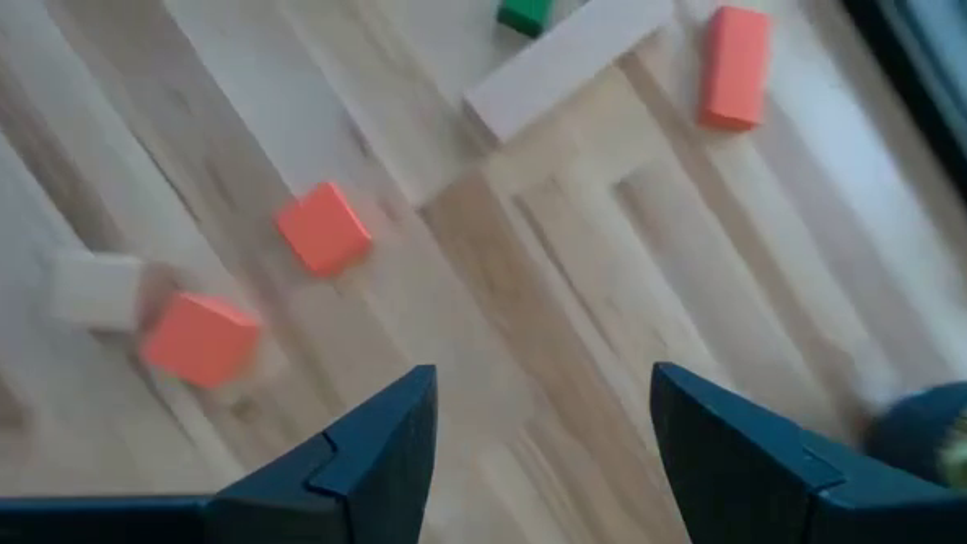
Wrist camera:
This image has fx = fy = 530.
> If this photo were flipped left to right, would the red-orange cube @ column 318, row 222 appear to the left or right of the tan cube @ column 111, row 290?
Left
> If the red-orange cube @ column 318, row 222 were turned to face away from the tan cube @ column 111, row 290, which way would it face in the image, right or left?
Right
